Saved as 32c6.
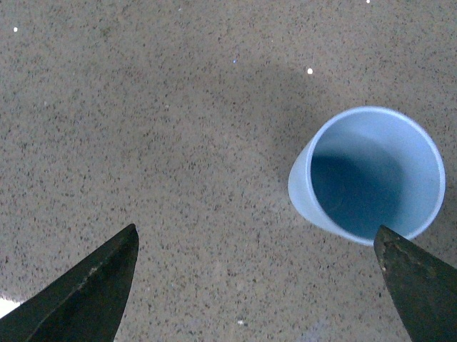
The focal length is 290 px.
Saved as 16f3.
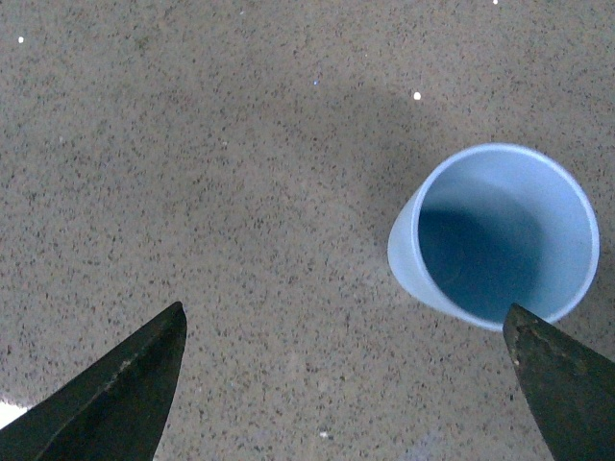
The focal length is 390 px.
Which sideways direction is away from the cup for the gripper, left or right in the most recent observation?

Left

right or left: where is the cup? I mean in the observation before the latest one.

Right

